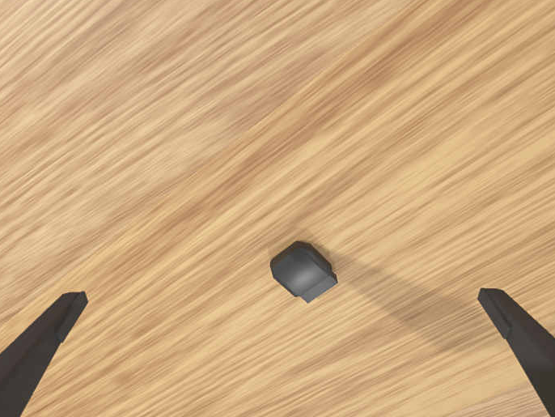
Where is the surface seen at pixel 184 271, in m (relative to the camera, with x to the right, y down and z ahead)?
(-0.050, 0.034, 0.209)

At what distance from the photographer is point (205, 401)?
0.847 feet

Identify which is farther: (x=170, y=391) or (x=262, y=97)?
(x=170, y=391)

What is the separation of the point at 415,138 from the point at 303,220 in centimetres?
6.6

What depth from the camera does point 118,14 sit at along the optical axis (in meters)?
0.15

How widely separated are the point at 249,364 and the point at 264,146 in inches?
5.66

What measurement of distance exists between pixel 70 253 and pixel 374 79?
0.577ft

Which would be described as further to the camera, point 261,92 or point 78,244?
point 78,244

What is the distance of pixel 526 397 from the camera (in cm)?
25.6

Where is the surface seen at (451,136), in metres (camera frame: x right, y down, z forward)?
(0.079, -0.033, 0.173)

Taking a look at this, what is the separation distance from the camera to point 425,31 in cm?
15.4

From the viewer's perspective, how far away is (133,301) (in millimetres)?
219

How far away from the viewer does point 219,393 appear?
0.834ft

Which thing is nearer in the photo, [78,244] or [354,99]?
[354,99]

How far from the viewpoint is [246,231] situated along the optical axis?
7.76 inches

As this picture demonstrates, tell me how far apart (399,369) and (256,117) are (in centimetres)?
18.3

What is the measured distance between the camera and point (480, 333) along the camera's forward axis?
228 mm
